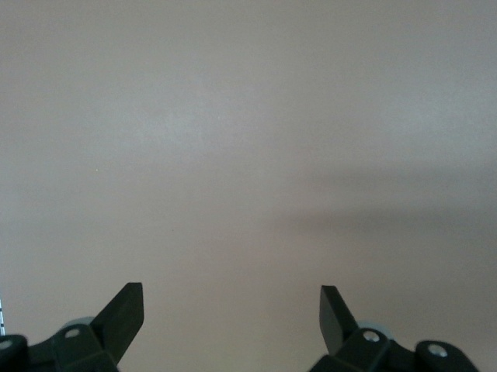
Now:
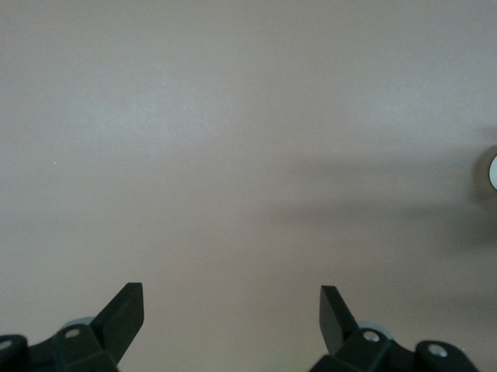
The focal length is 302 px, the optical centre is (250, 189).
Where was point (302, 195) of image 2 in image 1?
[333, 203]
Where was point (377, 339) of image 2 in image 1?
on the gripper
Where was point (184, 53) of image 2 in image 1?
[219, 66]
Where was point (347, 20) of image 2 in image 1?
[379, 30]
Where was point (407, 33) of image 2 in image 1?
[440, 41]
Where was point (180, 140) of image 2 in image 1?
[214, 149]
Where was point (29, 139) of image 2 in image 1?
[74, 148]
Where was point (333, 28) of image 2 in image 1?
[364, 38]
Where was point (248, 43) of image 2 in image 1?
[281, 55]
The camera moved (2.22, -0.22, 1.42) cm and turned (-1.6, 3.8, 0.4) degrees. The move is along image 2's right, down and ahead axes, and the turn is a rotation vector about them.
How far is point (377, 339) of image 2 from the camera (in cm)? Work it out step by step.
Match in image 1: it moves with the camera, so can't triangulate
Estimated depth: about 10.3 cm
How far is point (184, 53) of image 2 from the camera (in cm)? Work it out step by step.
Match in image 1: (219, 66)
Lens distortion: small
With the camera's turn undone = (219, 66) rotated by (1.6, -3.8, -0.4) degrees = (197, 55)
Parallax in x = 197 - 184 = 13 px
Pixels from centre = 197 - 250 = -53 px
Depth = (focal length * move right - pixels from centre * move ahead) / parallax = (302 * 2.22 - (-53) * 1.42) / 13 = (670.44 - (-75.26)) / 13 = 745.7 / 13 = 57.4 cm
